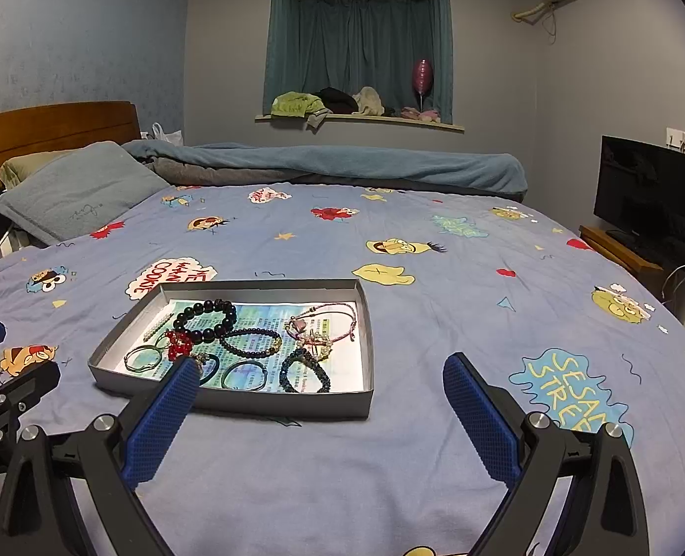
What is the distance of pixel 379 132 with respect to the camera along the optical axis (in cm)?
211.8

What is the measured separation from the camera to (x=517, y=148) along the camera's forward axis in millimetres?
2043

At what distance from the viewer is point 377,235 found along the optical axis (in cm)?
66.4

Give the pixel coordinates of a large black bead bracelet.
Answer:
(208, 319)

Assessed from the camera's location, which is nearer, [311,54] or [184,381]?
[184,381]

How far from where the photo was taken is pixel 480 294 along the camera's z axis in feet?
1.41

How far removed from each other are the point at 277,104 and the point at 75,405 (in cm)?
232.7

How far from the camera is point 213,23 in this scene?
166.4cm

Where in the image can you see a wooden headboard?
(25, 134)

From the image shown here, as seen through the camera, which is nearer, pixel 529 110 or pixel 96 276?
pixel 96 276

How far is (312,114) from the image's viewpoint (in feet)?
6.65

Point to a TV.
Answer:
(649, 198)

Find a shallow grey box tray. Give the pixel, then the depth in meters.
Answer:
(243, 403), 0.231 meters

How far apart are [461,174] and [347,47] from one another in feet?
6.95

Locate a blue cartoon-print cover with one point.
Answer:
(446, 297)

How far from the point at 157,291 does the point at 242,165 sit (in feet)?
3.00

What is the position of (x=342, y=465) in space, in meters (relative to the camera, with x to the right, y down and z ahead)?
(0.003, 0.139, 0.195)

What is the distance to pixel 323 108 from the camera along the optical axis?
202.4 centimetres

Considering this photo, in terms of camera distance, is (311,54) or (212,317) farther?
(311,54)

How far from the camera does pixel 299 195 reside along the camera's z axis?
1.01 m

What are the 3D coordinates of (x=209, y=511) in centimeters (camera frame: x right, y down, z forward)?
(-8.7, 16.3, 15.0)

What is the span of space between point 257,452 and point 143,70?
231.4 cm
